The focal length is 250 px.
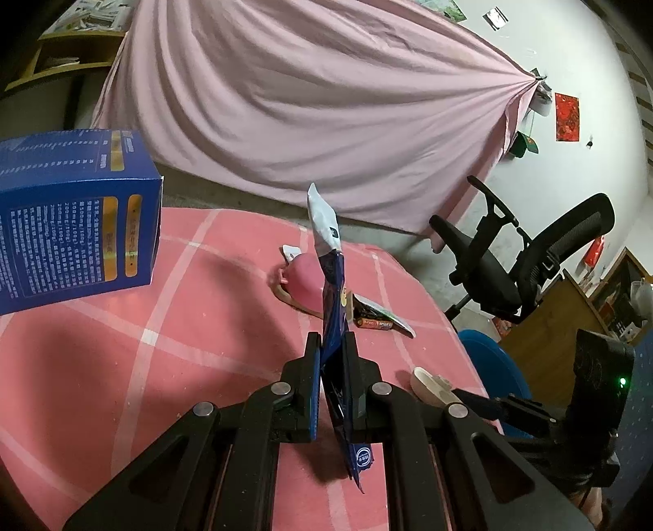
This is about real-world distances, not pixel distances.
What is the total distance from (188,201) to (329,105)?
740 mm

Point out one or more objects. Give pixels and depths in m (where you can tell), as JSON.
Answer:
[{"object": "blue carton", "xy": [74, 217]}, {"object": "dark blue sachet wrapper", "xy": [333, 294]}, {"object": "pink draped sheet", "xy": [306, 102], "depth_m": 0.745}, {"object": "black office chair", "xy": [531, 262], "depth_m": 0.549}]

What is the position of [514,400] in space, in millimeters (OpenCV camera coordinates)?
(182, 121, 169)

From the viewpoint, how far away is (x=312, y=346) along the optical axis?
107 mm

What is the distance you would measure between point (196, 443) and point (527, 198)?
5.478 ft

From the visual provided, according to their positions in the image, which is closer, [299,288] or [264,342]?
[264,342]

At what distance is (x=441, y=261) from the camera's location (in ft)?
4.46

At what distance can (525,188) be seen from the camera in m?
1.04

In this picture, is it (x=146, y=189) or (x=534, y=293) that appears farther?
(x=534, y=293)

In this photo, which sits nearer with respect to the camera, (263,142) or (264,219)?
(264,219)

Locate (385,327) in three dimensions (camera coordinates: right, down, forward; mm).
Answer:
(59, 53, 245)

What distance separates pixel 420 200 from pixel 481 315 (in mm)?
1176

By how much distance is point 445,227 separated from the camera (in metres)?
0.80

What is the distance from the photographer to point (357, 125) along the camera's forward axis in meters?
0.83

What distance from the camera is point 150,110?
1.946 feet

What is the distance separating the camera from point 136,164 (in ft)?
0.36

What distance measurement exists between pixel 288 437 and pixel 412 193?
1150mm

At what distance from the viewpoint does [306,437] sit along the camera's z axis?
2.58 inches
